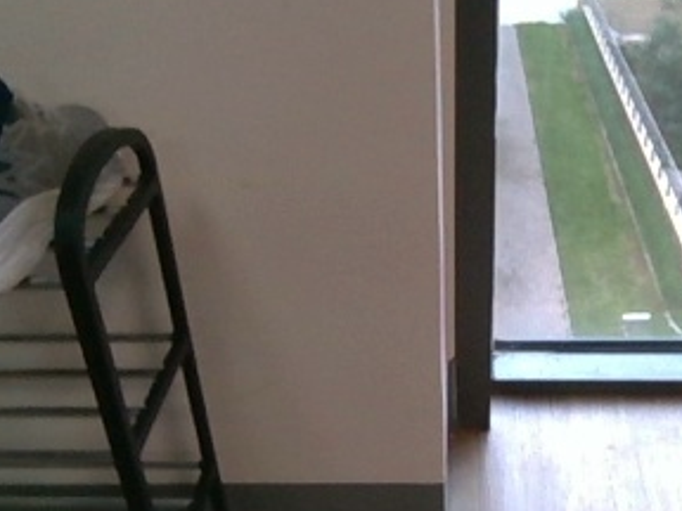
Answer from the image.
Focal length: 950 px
Is the camera more than 200 centimetres away from the rack at (157, 396)?

no

Tell me how far into the scene the dark frame post at (472, 110) sits, measured from the camera. Round it.

Estimated at 109 centimetres.

What depth does the camera see pixel (652, 374) at? Round it.

About 131 centimetres.

Give the depth of pixel (133, 162) relative to the camera. Round it.

It's about 79 centimetres away.

Is the distance from the camera to pixel (1, 65) greater than the distance to pixel (673, 145)?

no

